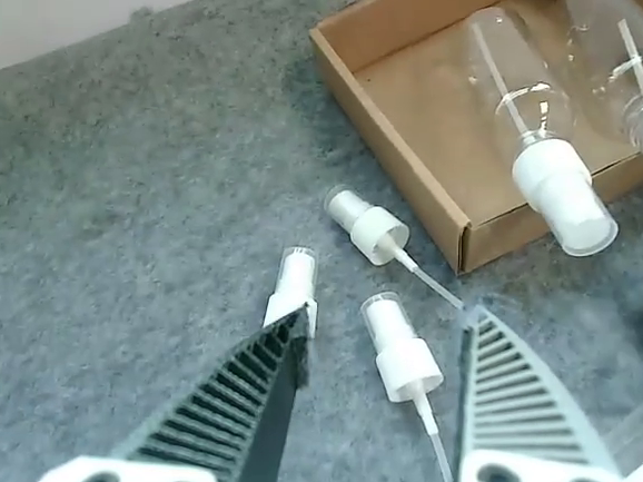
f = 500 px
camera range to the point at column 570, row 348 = 20.6 centimeters
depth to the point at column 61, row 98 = 37.7 centimeters
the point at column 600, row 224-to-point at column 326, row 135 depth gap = 12.8 centimeters
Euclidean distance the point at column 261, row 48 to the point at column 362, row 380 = 25.7 centimeters
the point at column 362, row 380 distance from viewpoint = 21.7 centimeters
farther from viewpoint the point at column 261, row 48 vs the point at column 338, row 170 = the point at column 261, row 48
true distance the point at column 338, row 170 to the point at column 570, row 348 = 14.8 centimeters
